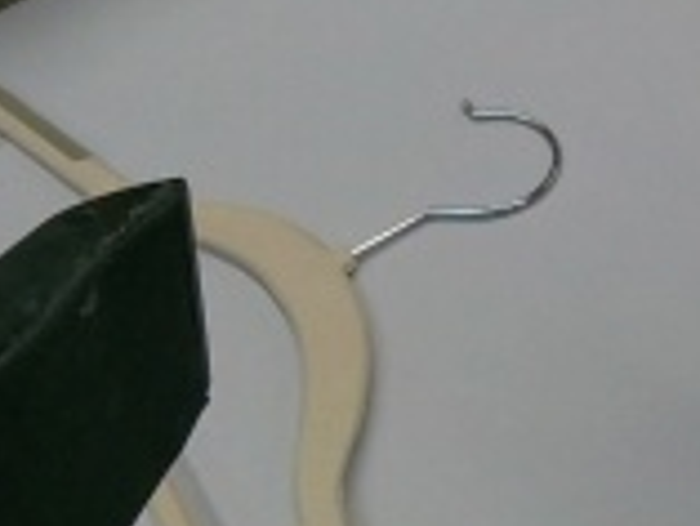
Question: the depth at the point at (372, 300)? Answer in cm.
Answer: 28.3 cm.

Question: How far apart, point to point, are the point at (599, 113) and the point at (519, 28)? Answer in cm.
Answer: 5.9 cm.

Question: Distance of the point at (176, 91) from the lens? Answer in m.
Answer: 0.372 m.

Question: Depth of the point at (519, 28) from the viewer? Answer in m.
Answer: 0.350 m.

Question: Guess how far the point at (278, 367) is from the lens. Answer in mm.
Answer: 277 mm.

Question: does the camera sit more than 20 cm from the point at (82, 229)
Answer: No.

